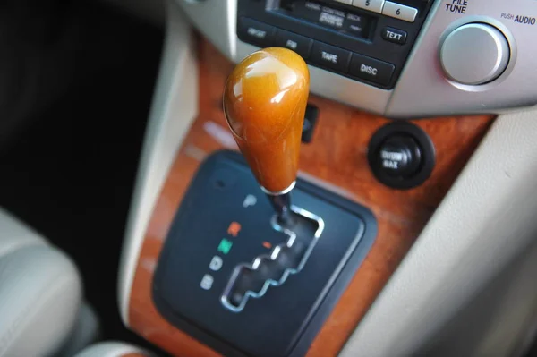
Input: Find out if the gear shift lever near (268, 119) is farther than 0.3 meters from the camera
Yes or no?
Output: yes
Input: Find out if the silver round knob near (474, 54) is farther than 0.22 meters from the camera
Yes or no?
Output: yes
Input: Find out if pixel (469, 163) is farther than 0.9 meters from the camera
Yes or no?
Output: no
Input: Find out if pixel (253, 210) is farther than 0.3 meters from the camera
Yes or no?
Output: yes
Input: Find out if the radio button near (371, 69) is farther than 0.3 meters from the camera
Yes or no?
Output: yes
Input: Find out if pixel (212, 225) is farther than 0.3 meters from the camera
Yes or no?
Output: yes
